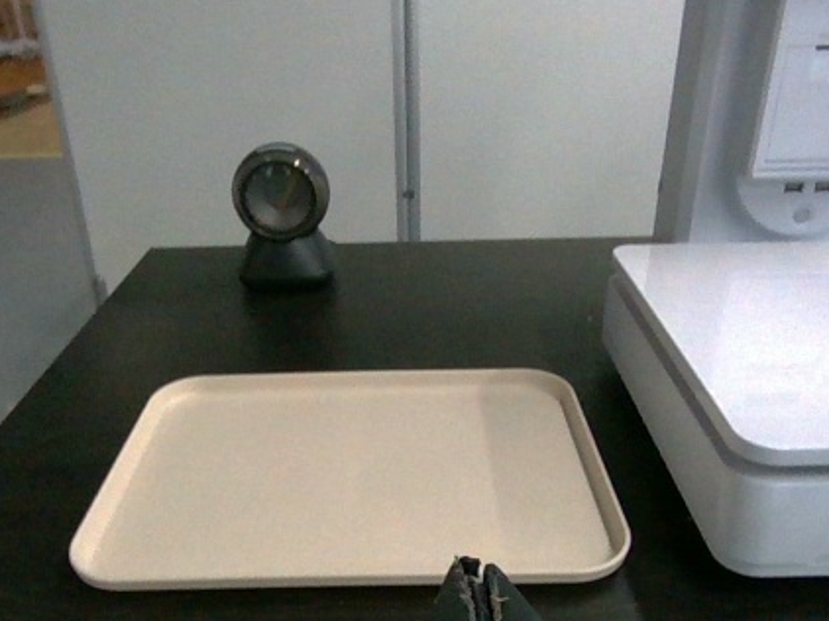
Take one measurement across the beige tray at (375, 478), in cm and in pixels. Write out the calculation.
Physical size ~ 30.3 cm
Opposite edges: (103, 484), (606, 474)
Apparent size = sqrt((606 - 103)**2 + (484 - 474)**2) = 503 px
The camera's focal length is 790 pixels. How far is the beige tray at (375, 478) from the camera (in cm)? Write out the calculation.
Depth = focal length * physical size / apparent size = 790 * 30.3 / 503 = 47.6 cm
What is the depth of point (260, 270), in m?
0.76
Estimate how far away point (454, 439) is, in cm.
52.8
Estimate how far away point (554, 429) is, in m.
0.53
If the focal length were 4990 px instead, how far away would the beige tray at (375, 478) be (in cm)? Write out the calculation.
Depth = focal length * physical size / apparent size = 4990 * 30.3 / 503 = 300.6 cm
